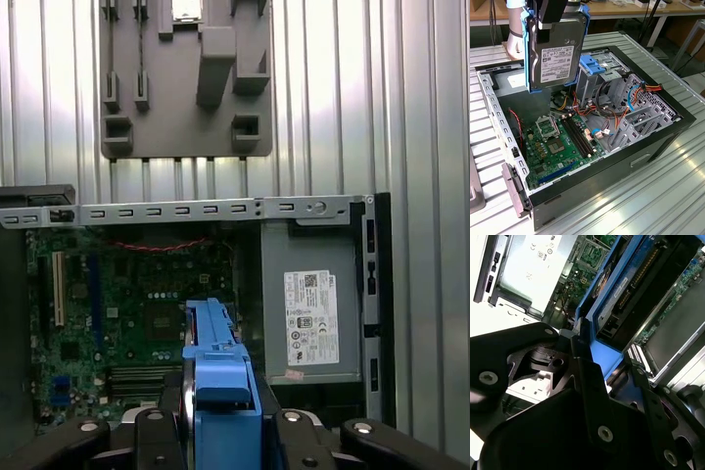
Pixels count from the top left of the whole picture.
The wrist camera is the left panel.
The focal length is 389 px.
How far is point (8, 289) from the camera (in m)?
0.391
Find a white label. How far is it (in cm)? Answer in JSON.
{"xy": [310, 314], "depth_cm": 31.8}
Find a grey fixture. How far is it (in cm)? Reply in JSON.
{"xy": [188, 87], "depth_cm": 46.7}
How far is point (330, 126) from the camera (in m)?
0.474
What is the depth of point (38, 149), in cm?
47.3
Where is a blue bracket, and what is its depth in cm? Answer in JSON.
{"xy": [213, 357], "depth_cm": 13.8}
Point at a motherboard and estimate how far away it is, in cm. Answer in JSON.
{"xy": [121, 314], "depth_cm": 46.0}
